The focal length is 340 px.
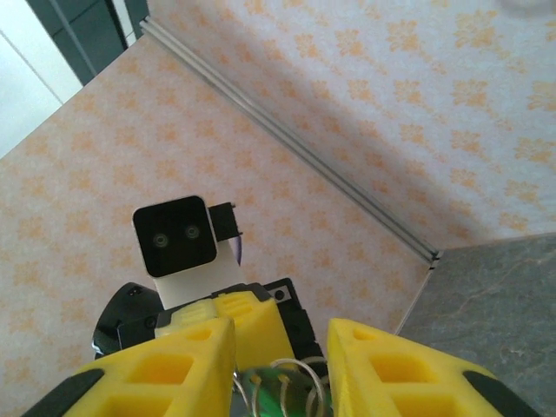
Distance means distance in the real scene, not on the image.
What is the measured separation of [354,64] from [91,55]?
9.105 ft

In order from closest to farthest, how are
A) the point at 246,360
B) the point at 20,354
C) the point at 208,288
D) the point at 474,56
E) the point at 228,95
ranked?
1. the point at 246,360
2. the point at 208,288
3. the point at 474,56
4. the point at 20,354
5. the point at 228,95

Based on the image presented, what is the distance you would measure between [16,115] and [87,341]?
2098 millimetres

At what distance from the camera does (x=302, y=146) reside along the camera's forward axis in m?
0.86

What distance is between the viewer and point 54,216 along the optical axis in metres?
0.74

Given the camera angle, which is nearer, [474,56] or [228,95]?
[474,56]

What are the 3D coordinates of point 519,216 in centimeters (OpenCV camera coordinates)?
(42.4, 2.0, 60.0)

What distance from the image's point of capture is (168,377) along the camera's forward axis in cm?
7.3

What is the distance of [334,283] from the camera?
2.736 ft

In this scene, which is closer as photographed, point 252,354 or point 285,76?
point 252,354

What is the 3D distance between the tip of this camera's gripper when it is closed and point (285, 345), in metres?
0.05

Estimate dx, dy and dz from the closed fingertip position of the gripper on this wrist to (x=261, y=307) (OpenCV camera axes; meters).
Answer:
(-0.009, 0.009, 0.052)

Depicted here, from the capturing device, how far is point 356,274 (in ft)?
2.79

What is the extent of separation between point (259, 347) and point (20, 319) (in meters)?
0.79

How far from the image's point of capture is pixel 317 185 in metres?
0.88

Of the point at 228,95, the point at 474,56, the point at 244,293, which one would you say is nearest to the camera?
the point at 244,293

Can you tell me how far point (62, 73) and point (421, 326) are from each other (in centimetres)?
259.8

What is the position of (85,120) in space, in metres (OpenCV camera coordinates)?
(-0.460, -0.200, 0.791)

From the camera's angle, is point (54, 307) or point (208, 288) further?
point (54, 307)

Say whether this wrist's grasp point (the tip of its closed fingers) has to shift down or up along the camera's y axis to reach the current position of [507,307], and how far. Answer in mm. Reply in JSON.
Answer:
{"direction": "down", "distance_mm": 130}

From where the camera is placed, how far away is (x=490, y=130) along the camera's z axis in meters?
0.50

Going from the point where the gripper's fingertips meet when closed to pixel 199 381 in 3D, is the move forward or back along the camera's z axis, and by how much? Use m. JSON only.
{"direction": "back", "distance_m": 0.032}

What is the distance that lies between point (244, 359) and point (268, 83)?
2.367ft

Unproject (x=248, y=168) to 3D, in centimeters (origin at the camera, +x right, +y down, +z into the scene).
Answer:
(-8.1, -9.1, 84.9)

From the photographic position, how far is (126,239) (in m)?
0.76

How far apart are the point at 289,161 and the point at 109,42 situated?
2.62m

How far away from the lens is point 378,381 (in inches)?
2.39
